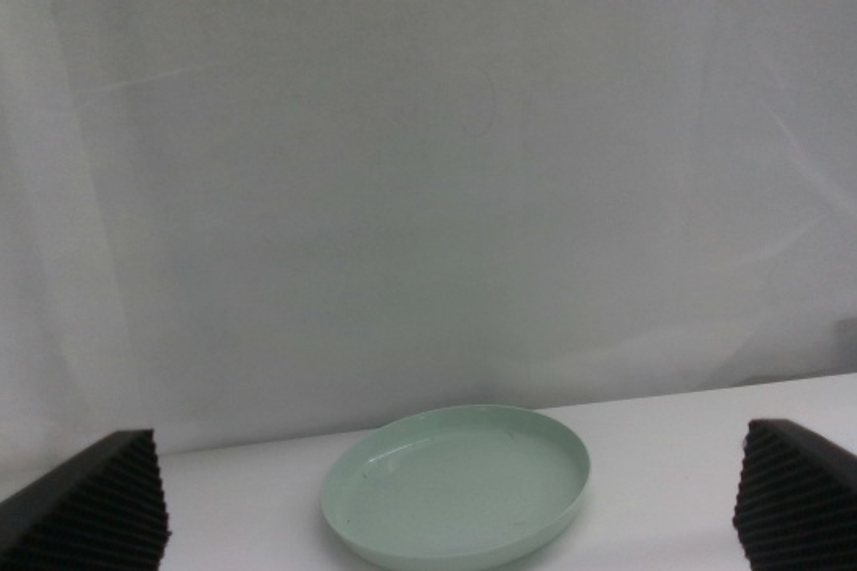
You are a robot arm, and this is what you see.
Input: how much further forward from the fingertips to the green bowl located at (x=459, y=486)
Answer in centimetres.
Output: 33.0 cm.
